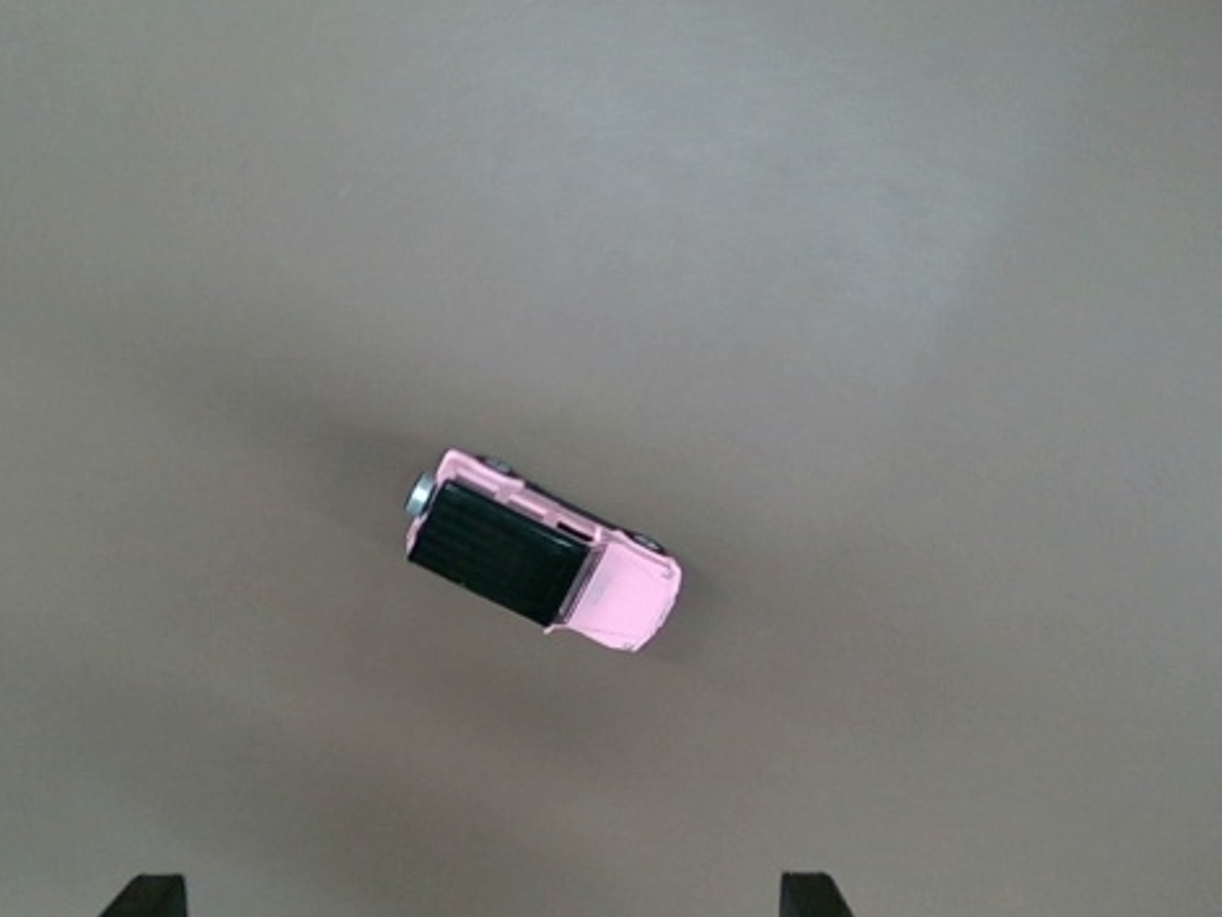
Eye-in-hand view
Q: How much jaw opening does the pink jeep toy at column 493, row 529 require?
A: 2.1 inches.
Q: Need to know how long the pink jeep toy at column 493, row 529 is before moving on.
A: 5.1 inches.
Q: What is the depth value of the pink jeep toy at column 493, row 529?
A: 17.3 inches.
